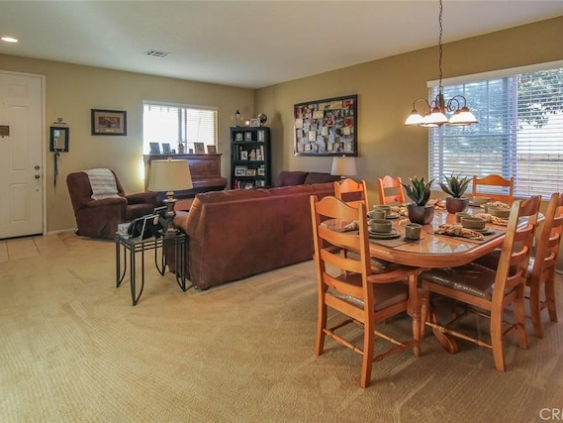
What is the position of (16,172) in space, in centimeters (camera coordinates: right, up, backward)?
(-382, 56, -548)

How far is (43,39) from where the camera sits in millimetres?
4543

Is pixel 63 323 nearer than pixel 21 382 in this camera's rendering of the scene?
No

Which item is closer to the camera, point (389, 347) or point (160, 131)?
point (389, 347)

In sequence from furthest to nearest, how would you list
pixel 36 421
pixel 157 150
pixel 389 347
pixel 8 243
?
pixel 157 150 → pixel 8 243 → pixel 389 347 → pixel 36 421

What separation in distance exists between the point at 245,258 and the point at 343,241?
1803mm

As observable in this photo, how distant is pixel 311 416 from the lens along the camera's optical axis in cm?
177

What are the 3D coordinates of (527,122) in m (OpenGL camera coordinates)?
(2.65, 0.96, -4.00)

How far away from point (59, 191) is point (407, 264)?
224 inches

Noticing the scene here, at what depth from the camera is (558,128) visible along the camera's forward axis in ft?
12.4

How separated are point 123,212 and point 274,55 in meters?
3.07

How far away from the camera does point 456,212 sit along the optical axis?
280cm

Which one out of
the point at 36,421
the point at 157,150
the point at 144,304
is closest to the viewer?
the point at 36,421

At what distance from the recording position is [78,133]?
19.3ft

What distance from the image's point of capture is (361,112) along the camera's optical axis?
5705 millimetres

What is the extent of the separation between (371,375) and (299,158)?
17.2 ft

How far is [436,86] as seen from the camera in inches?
187

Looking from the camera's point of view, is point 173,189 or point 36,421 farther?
point 173,189

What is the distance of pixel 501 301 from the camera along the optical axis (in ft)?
6.68

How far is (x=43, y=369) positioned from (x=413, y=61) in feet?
16.6

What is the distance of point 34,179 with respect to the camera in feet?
18.5

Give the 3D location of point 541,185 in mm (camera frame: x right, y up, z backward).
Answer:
(2778, 274, -3971)

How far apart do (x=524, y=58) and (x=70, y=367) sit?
16.1 feet
